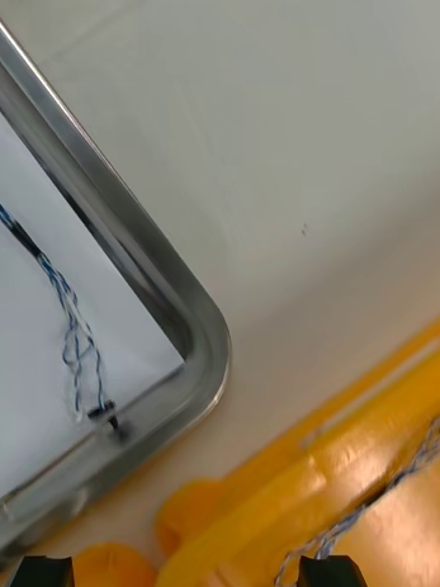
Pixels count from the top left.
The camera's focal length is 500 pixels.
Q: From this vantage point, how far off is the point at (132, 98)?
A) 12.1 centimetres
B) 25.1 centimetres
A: B
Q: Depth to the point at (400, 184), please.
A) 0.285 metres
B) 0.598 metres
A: A
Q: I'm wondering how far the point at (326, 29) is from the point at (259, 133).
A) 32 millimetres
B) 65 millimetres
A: B
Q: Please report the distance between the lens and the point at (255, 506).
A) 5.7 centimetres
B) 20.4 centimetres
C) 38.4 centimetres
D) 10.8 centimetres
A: B
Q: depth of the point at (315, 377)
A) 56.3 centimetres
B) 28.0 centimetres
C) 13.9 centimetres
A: B
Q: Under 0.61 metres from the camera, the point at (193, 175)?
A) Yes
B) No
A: A
